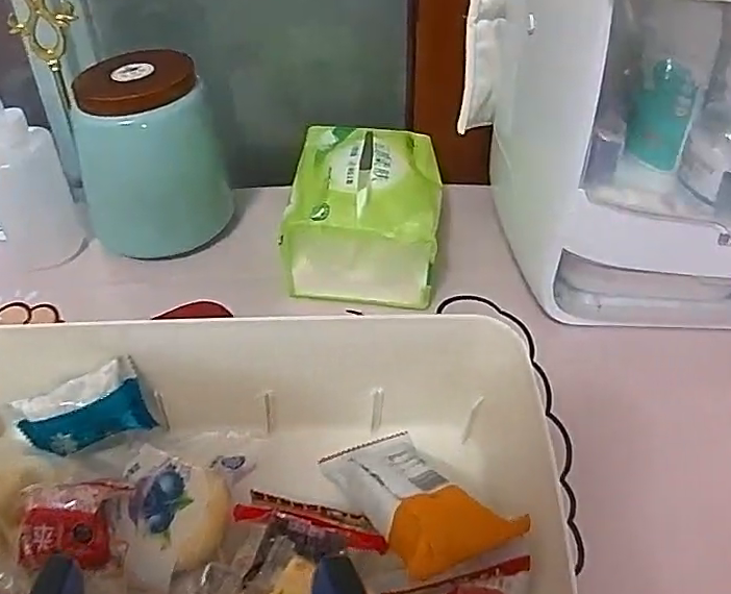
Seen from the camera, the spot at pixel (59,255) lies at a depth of 452 mm.
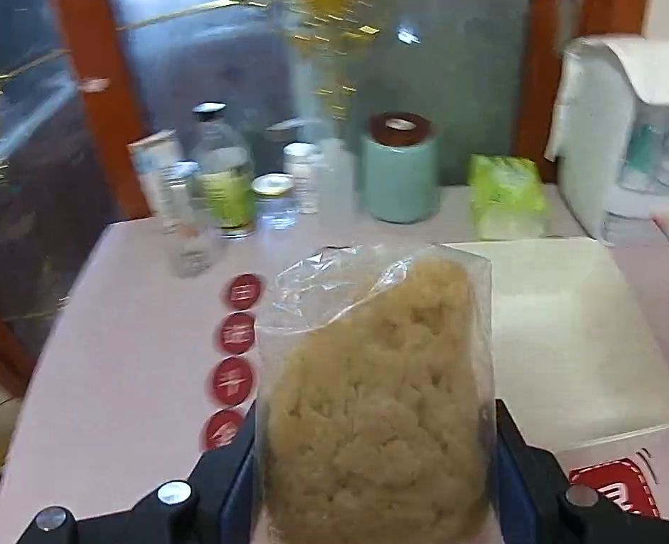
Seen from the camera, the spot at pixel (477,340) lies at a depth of 108 mm.
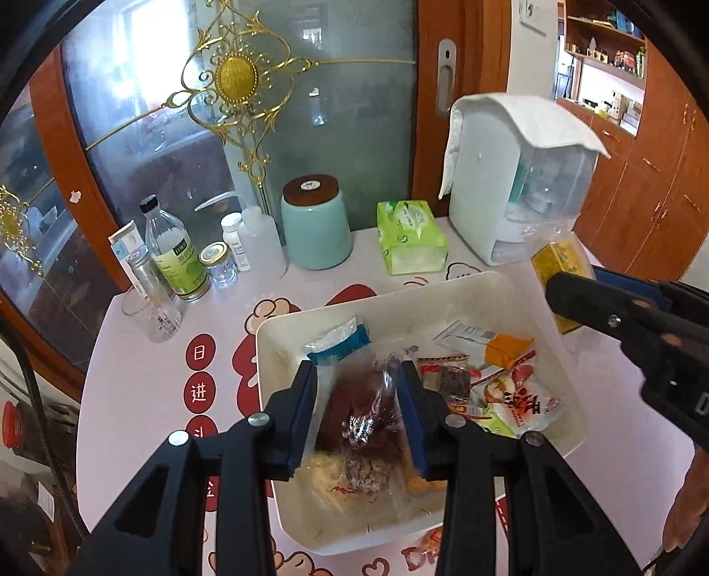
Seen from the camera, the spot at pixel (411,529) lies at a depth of 158 mm.
